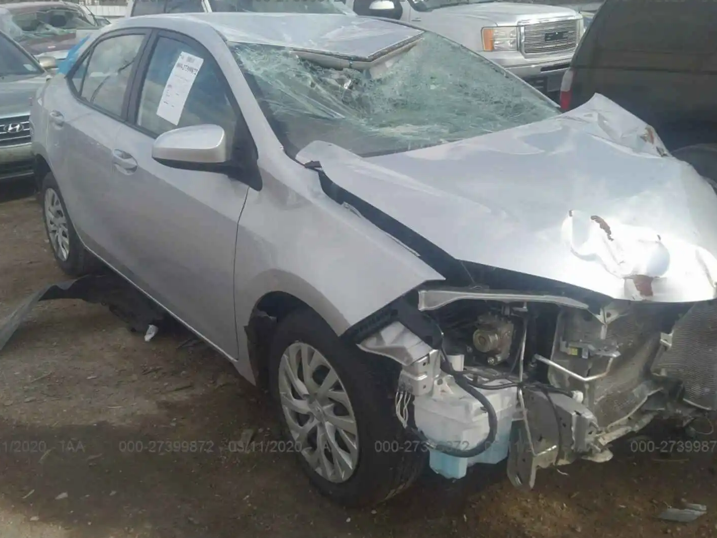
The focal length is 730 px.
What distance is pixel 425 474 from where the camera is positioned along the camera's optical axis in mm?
2990

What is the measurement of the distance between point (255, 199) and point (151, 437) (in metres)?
1.26

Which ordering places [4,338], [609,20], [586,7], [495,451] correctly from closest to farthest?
[495,451], [4,338], [609,20], [586,7]

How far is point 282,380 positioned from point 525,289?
43.0 inches

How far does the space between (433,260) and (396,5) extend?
28.4 ft

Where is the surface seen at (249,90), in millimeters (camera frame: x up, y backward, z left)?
(752, -3073, 460)

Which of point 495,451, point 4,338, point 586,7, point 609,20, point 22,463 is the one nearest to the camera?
point 495,451

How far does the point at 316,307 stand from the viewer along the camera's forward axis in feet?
8.33

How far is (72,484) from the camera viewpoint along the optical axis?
120 inches

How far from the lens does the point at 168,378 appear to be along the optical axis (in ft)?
12.7

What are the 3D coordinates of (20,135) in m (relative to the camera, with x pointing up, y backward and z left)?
(1.29, -7.10, 3.29)

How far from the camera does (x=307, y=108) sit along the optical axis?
309cm

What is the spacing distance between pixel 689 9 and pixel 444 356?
3768 mm

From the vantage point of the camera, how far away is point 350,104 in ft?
10.6

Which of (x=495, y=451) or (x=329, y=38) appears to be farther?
(x=329, y=38)

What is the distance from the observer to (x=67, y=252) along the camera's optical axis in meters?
4.94

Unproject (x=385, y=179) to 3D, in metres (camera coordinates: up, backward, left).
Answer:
(0.32, -2.59, -0.10)

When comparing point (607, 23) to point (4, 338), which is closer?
point (4, 338)

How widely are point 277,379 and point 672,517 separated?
160 centimetres

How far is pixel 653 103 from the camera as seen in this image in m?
4.95

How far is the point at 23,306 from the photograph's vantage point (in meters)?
4.34

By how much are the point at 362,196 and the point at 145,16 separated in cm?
223
